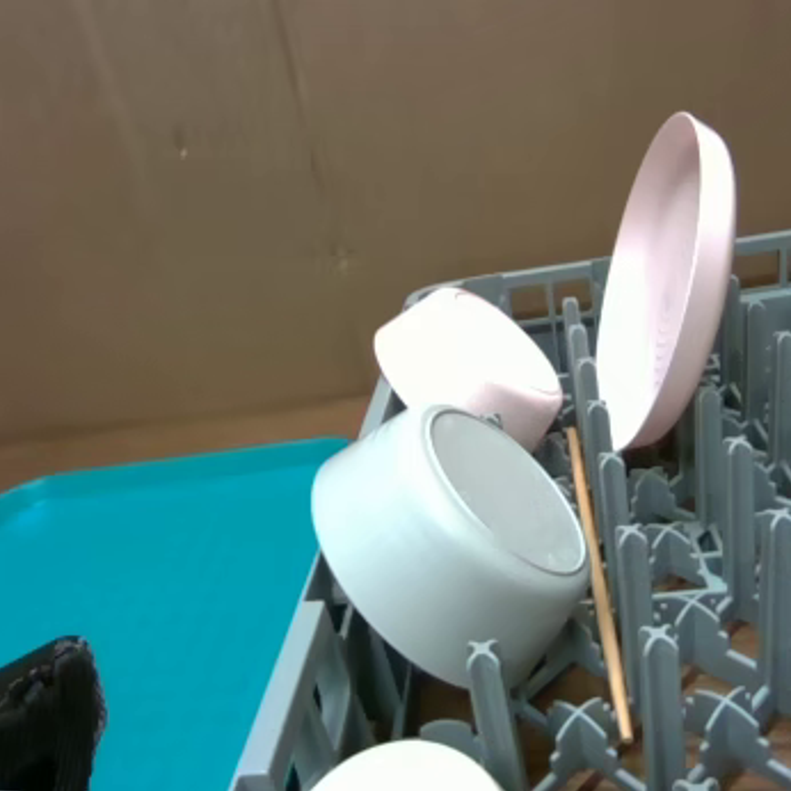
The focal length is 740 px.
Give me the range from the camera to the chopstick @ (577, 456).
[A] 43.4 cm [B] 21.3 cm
A
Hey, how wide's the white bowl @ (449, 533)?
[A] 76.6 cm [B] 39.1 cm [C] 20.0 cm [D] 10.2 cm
D
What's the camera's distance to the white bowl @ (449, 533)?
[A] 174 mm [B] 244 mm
B
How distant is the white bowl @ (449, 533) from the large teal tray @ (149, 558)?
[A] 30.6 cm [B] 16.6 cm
A
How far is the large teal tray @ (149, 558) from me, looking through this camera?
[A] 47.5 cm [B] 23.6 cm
A
